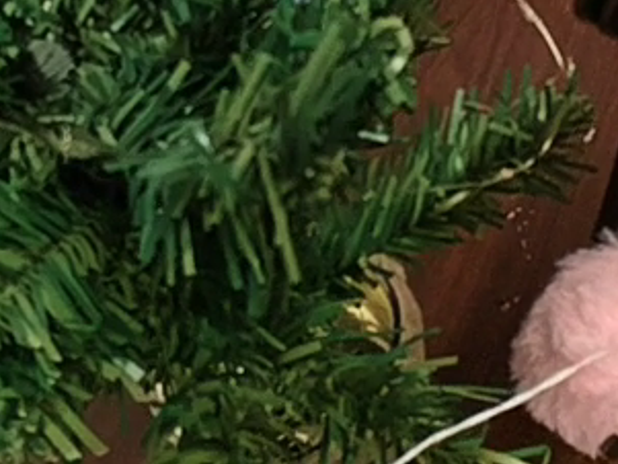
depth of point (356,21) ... 10.7 centimetres
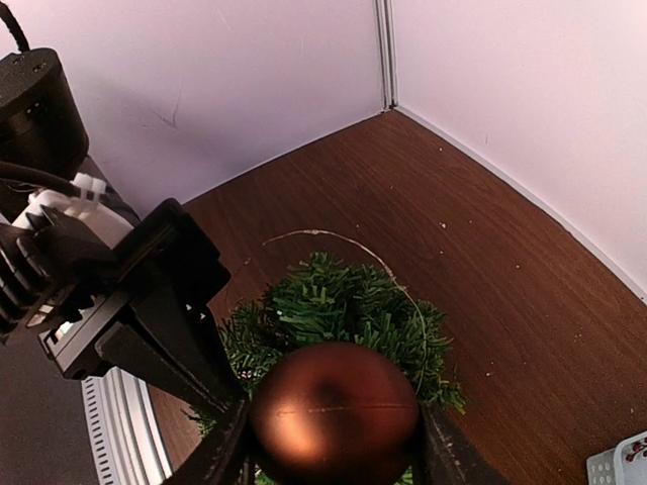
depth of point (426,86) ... 70.6 centimetres
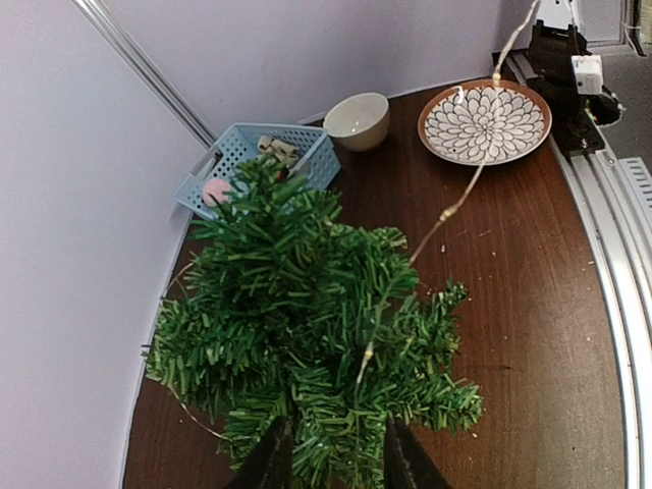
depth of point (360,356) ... 16.4 centimetres
